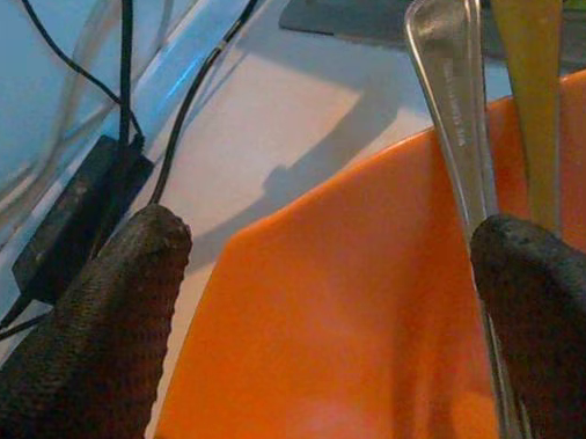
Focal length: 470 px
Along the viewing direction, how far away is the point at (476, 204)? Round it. It's roughly 0.11 m from the lens.
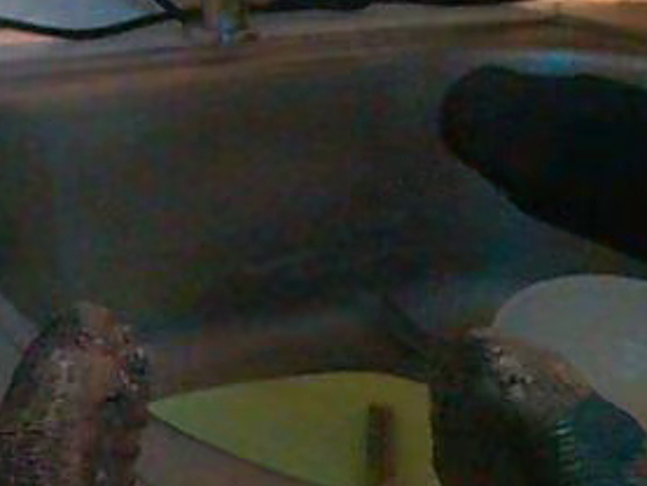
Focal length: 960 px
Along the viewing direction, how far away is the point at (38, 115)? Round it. It's roughly 0.44 m from the lens.
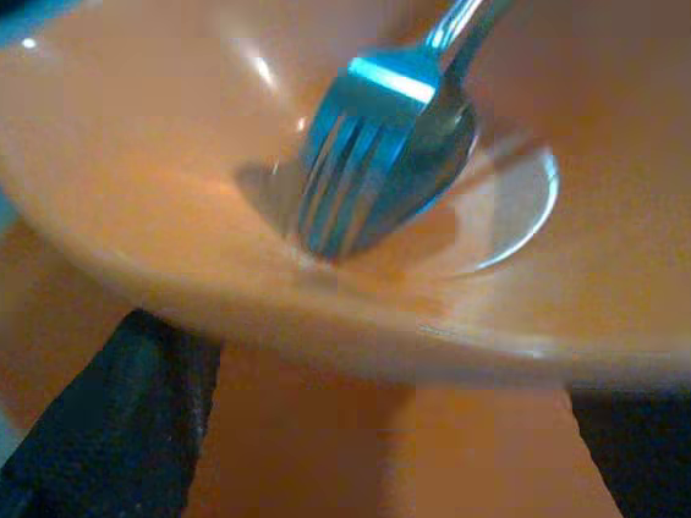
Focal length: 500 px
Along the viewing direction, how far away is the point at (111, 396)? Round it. It's roughly 0.06 m from the lens.
